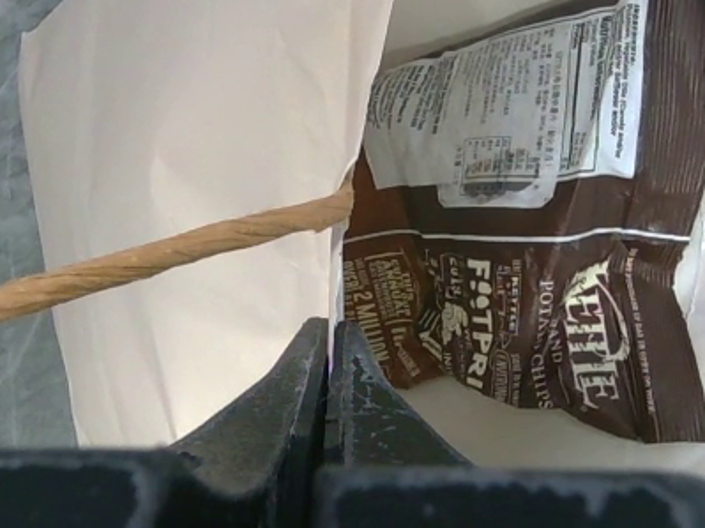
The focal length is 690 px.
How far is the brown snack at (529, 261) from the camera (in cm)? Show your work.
Actual span: about 14.5 cm
Endpoints: (524, 407), (539, 14)
Span in pixels = sqrt((539 - 524)^2 + (407 - 14)^2) = 393 px
Depth = focal length * actual span / span in pixels = 690 * 14.5 / 393 = 25.5 cm
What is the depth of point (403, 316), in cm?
30.1
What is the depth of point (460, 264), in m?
0.270
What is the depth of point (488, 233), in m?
0.258
